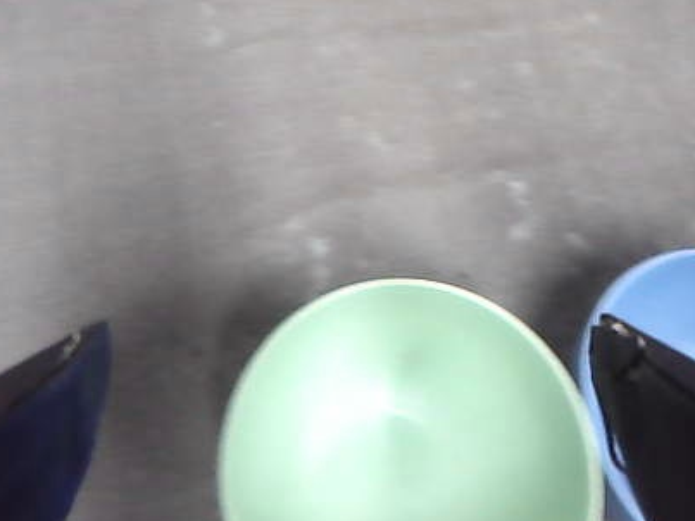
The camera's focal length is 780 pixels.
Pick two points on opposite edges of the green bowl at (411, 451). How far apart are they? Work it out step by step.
Physical span: about 14.9 cm
Edges: (221, 439), (592, 439)
Span in pixels = 592 - 221 = 371 px
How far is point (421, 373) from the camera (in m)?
0.380
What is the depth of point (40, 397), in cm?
10.4
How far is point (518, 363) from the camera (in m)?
0.349
